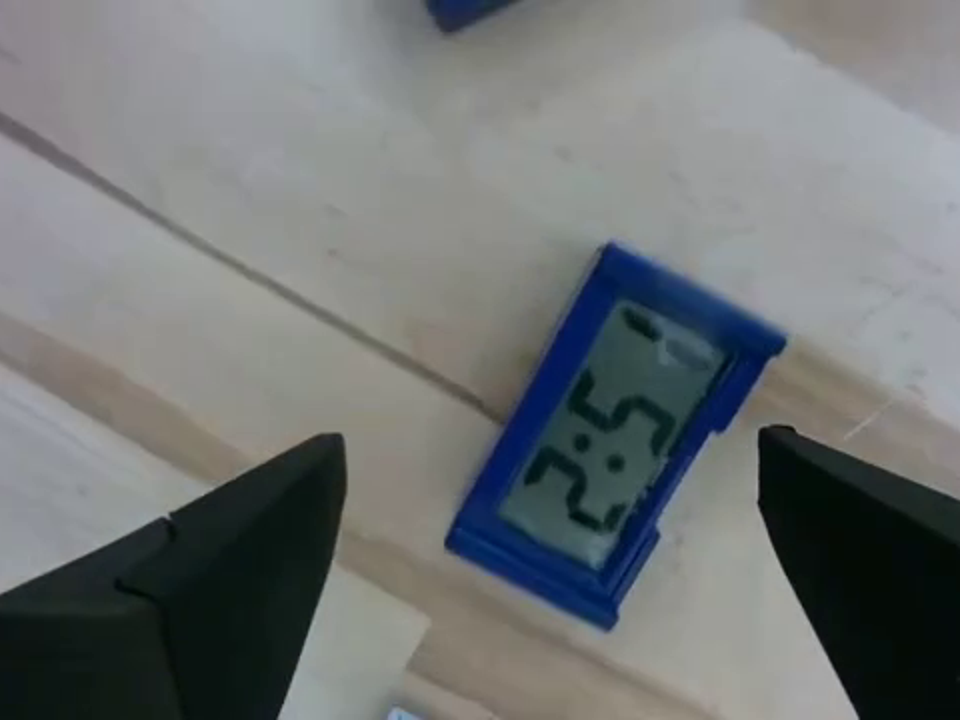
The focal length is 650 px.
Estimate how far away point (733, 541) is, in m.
0.128
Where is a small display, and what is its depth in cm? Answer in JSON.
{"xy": [599, 453], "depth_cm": 12.3}
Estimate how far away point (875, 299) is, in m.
0.119
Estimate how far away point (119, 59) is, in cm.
12.6
